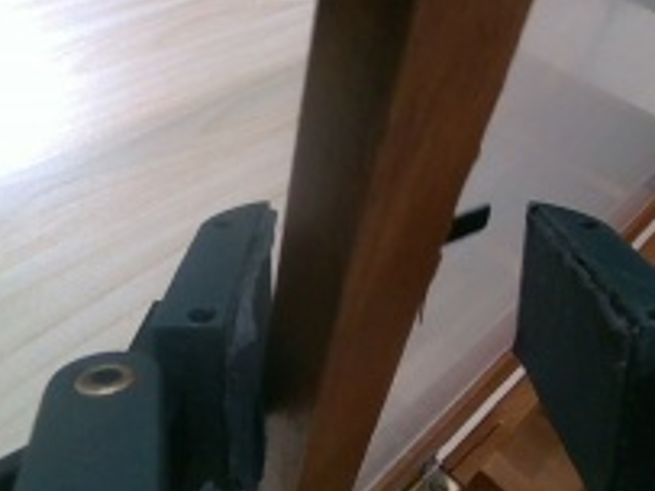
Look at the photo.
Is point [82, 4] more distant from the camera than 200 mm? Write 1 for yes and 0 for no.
1
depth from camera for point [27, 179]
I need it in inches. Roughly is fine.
Close to 11 in.
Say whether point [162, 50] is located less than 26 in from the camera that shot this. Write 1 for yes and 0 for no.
1
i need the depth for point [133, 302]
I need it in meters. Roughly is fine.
Its depth is about 0.25 m.
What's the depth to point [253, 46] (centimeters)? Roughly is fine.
Close to 37 cm.
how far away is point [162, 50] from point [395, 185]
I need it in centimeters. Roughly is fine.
Straight line: 32 cm.
